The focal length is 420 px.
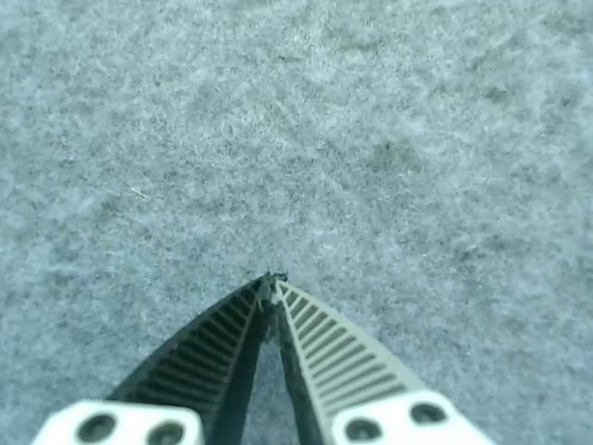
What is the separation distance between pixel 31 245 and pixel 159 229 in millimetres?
44

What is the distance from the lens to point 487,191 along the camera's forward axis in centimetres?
14.2

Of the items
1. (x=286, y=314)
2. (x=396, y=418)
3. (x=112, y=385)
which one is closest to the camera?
(x=396, y=418)

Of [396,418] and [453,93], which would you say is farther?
[453,93]

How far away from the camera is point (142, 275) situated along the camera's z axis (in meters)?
0.141

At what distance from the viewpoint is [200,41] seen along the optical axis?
5.90 inches

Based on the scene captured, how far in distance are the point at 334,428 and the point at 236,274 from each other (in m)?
0.077

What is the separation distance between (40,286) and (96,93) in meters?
0.069

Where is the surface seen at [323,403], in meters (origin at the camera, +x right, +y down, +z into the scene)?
(0.005, 0.035, 0.080)

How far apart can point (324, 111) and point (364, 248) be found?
1.95 inches

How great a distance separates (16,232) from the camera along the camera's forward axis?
0.144m

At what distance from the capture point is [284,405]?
136mm

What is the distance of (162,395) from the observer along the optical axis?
8.1 cm

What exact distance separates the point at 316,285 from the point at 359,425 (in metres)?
0.069

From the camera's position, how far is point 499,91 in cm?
14.5

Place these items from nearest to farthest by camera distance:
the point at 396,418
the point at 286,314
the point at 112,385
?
1. the point at 396,418
2. the point at 286,314
3. the point at 112,385

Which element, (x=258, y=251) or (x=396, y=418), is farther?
(x=258, y=251)

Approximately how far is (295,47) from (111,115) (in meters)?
0.069

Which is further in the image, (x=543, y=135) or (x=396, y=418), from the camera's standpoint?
(x=543, y=135)

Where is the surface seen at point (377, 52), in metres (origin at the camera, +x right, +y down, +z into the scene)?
(0.029, -0.060, 0.148)

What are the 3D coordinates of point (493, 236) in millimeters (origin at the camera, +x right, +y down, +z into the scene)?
(66, 5, 140)

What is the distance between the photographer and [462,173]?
14.2 cm

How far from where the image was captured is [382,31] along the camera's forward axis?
0.488 feet
